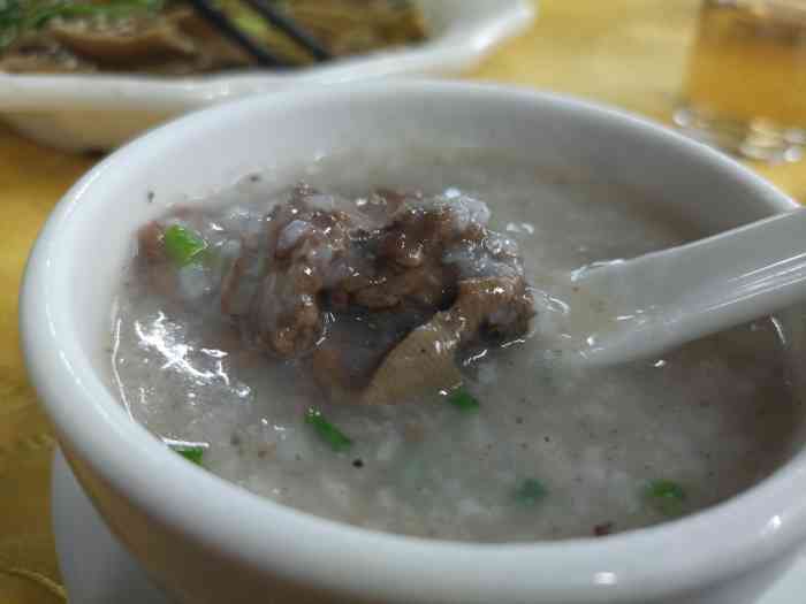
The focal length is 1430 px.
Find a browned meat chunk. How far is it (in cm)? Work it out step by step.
Position in the image: (357, 285)
Edge pixels: (143, 265), (530, 303)
Size in the image = √((530 - 143)² + (303 - 265)²) = 389 px
Actual size ≈ 5.2 cm
Distance = focal length · actual size / size in the image = 1430 · 5.2 / 389 = 19.1 cm
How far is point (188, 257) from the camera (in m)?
0.203
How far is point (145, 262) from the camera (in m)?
0.204
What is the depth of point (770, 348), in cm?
20.1
